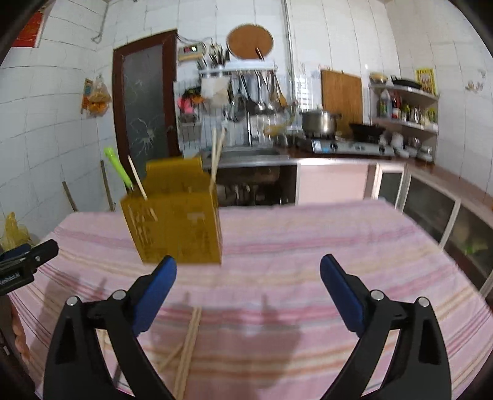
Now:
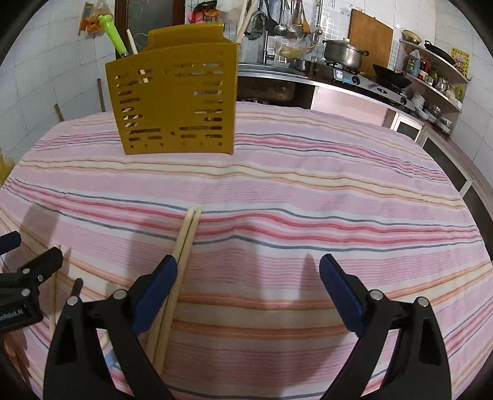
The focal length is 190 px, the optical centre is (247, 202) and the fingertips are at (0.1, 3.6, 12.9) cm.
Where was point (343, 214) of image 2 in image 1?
[297, 302]
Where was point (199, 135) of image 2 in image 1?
[195, 254]
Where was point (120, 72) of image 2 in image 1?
[133, 208]
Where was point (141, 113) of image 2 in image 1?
[152, 237]
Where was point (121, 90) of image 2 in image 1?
[135, 222]
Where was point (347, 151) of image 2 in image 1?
[309, 244]
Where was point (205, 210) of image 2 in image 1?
[203, 309]
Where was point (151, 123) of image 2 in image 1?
[160, 244]
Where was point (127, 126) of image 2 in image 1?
[142, 244]
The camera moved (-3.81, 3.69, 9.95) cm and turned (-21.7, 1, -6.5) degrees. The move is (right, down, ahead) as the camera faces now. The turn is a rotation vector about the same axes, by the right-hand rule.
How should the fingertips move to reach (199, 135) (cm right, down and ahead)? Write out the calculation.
Match in image 1: (195, 254)
Lens distortion: too large to triangulate
Depth ≈ 20.7 cm
Right of the camera ≈ -5.5 cm
Down from the camera ≈ -7.7 cm
Offset = (right, down, depth) − fingertips = (-5.5, -7.7, 20.7) − (0.1, 3.6, 12.9) = (-5.6, -11.3, 7.8) cm
If I closed now, would that point be between the fingertips? no
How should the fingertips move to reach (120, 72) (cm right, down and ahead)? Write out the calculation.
Match in image 1: (133, 208)
Lens distortion: too large to triangulate
Depth ≈ 13.5 cm
Right of the camera ≈ -13.8 cm
Down from the camera ≈ -14.2 cm
Offset = (right, down, depth) − fingertips = (-13.8, -14.2, 13.5) − (0.1, 3.6, 12.9) = (-13.9, -17.8, 0.6) cm
If I closed now, would that point be between the fingertips? no
